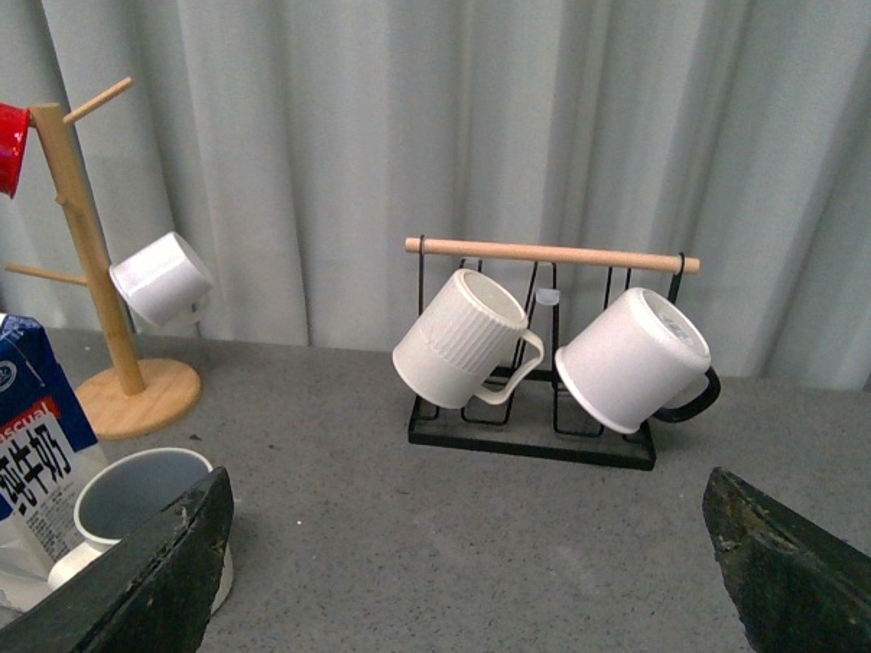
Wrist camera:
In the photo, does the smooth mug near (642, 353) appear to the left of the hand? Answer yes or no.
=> no
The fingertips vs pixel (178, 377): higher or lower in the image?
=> lower
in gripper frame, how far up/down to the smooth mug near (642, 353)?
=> down: 14.6 cm
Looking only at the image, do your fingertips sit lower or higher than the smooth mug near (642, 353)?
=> lower
